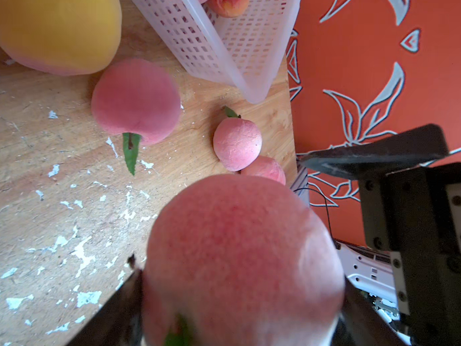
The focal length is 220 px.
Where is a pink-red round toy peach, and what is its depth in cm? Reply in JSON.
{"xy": [243, 272], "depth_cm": 6.6}
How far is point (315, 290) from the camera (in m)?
0.07
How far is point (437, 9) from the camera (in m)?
0.45
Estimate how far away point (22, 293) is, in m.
0.18
